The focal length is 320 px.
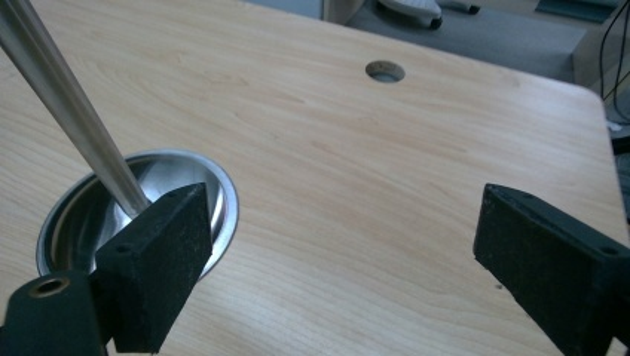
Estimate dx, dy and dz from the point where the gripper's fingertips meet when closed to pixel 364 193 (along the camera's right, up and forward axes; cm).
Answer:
(3.5, -0.5, 16.8)

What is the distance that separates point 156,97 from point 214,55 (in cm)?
10.0

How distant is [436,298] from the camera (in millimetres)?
224

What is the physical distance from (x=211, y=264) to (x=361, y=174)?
5.84 inches

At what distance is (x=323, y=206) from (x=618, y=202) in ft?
0.865

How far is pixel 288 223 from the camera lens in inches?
10.17

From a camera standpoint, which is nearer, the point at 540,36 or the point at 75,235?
the point at 75,235

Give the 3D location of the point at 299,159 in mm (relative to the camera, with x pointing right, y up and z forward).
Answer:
(-13, 18, 302)

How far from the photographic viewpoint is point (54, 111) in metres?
0.162

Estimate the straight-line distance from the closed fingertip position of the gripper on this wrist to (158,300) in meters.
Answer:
0.063

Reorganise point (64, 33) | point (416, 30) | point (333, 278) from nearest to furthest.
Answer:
point (333, 278) < point (64, 33) < point (416, 30)

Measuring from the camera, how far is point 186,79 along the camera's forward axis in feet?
1.225

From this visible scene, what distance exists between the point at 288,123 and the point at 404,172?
0.126 meters

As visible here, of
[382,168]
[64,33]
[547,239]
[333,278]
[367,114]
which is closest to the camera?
[547,239]

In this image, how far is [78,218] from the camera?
250 mm

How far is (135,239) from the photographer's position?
0.066m

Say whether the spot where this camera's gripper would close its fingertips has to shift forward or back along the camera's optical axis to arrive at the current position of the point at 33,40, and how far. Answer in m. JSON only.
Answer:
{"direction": "forward", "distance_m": 0.024}

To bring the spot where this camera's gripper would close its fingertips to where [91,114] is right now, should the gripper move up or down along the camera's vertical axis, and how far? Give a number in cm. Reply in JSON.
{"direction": "up", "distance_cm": 4.3}

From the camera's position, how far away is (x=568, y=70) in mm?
1548

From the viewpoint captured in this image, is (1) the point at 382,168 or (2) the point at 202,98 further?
(2) the point at 202,98

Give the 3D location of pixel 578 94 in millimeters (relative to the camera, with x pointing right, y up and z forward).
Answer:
(322, 103, 389)

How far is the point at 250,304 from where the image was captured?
217 millimetres

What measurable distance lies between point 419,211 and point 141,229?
23.8 cm

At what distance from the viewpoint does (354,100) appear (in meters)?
0.362

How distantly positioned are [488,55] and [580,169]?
1.555 m

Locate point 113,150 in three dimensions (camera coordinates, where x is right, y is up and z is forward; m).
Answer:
(-0.122, 0.017, 0.196)

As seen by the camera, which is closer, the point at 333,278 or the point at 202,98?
the point at 333,278
